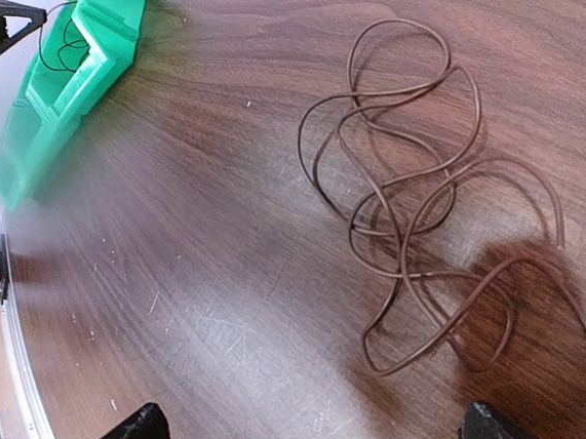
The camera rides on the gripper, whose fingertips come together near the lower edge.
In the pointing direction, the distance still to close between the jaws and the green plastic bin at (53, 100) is 259 millimeters.
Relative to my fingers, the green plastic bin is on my left.
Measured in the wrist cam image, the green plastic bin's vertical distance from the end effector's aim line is 117 millimeters up.
